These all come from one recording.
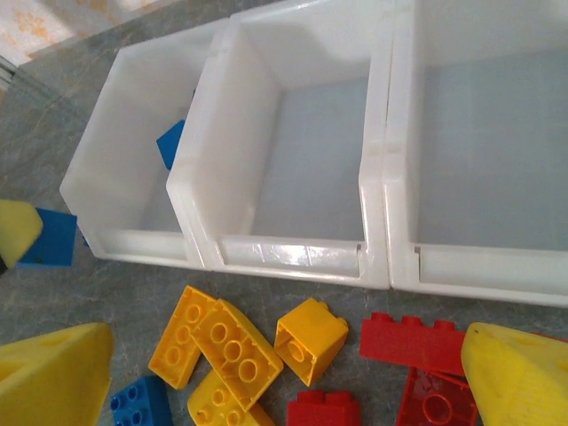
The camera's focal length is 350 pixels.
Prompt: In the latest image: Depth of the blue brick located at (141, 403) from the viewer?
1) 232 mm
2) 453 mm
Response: 1

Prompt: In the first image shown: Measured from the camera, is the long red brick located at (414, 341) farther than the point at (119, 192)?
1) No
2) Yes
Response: 1

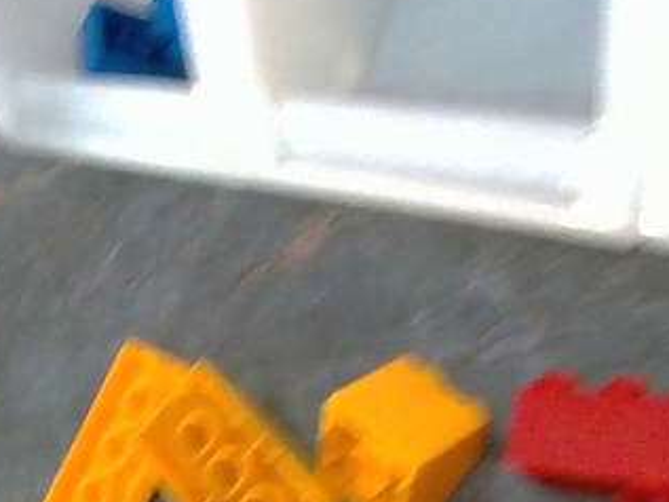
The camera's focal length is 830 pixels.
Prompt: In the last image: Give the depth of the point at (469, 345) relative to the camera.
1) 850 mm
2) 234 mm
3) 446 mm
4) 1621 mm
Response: 2

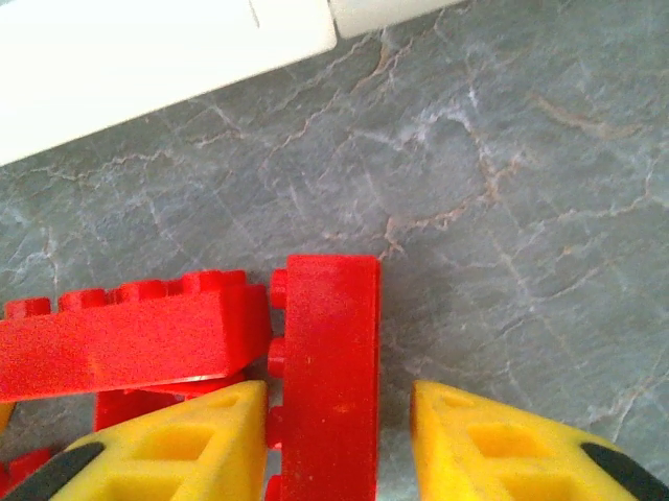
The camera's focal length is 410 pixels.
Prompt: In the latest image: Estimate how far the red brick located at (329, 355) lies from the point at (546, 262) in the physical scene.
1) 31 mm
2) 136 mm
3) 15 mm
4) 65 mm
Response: 4

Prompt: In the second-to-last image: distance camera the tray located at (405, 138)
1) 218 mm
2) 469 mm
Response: 1

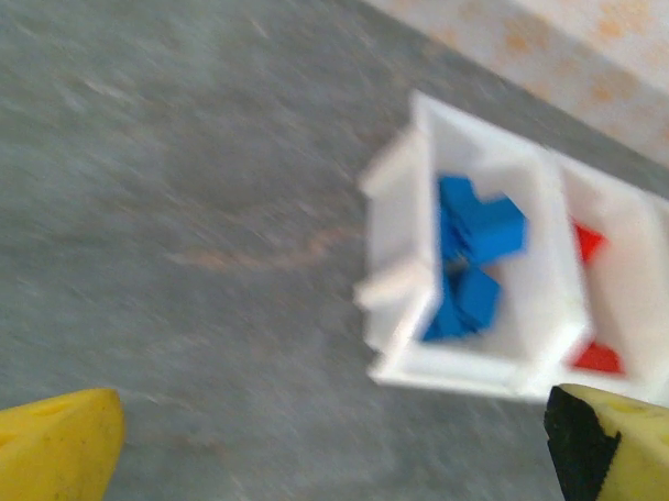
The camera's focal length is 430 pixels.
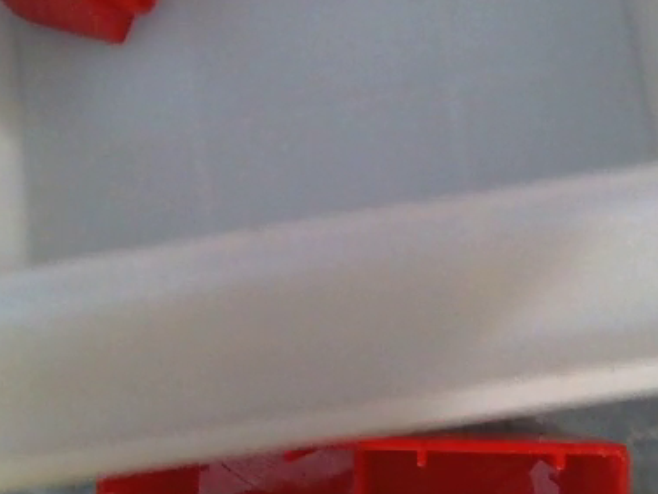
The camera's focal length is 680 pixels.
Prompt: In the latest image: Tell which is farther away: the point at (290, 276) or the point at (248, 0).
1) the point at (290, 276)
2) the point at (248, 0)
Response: 2

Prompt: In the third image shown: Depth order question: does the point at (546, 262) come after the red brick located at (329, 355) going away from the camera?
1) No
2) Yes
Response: 2

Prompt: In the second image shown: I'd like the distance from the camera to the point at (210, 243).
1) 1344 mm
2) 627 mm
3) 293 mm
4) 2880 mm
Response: 3

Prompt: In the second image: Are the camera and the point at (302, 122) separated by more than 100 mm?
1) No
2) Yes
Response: 2

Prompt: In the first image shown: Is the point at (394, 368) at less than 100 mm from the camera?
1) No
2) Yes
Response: 1

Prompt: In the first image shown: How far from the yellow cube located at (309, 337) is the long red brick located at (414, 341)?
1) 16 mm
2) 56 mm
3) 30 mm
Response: 2

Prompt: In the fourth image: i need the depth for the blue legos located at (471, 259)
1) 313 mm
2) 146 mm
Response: 1

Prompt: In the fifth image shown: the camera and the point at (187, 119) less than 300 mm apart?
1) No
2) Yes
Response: 2

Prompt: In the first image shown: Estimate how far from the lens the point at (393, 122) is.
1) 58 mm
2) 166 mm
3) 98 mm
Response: 2

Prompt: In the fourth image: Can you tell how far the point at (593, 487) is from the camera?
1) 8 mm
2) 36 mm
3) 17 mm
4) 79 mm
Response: 4

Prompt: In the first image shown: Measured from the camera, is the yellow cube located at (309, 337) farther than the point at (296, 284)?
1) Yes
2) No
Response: 2

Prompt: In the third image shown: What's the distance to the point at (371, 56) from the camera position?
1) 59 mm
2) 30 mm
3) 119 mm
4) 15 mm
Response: 3

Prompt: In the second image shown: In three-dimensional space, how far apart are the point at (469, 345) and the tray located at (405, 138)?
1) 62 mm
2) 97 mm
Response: 1

